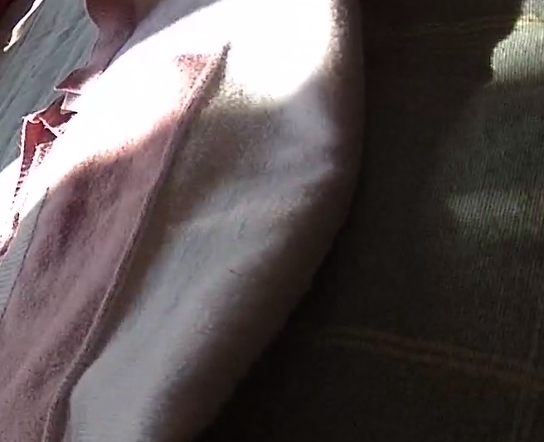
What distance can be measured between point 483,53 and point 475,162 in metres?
0.056

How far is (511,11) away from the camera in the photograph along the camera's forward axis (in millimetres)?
243

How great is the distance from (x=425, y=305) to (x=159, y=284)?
97 mm

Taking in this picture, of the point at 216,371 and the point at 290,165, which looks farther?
the point at 290,165

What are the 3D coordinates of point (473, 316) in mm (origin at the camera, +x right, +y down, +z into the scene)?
(63, 27, 182)

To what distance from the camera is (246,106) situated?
0.272m

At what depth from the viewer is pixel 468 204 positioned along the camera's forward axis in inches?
8.06

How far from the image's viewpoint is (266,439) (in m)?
0.196

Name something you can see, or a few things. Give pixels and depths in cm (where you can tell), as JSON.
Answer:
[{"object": "green bedcover", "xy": [513, 263], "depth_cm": 18.4}, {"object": "pale pink knit garment", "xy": [182, 196]}]

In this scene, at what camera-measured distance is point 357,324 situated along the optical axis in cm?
20.3

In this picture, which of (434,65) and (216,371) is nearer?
(216,371)

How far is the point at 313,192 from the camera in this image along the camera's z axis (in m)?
0.216

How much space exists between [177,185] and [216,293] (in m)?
0.085

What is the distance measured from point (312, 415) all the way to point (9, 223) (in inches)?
11.42

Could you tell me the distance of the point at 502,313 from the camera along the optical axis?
0.581 ft

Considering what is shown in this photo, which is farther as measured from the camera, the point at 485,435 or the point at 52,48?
the point at 52,48

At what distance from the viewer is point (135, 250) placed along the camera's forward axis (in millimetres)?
255

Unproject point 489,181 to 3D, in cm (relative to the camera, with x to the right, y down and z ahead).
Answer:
(7.6, -1.6, 20.5)
